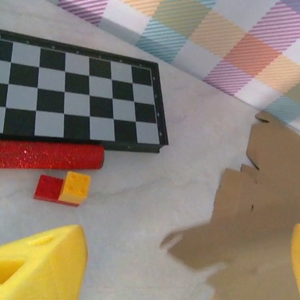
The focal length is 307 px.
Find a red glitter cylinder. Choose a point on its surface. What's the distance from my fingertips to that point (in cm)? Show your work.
Where the fingertips would meet: at (188, 241), depth ≈ 9.3 cm
Red glitter cylinder: at (30, 153), depth ≈ 42.6 cm
Ahead = object depth - fingertip depth = 42.6 - 9.3 = 33.3 cm
Right of the fingertips ≈ -21.9 cm
Down from the fingertips ≈ 0.4 cm
Distance = sqrt(ahead^2 + right^2 + down^2) = sqrt(33.3^2 + (-21.9)^2 + 0.4^2) = 39.9 cm
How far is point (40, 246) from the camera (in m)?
0.076
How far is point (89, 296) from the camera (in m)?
0.418
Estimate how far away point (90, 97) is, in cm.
51.0
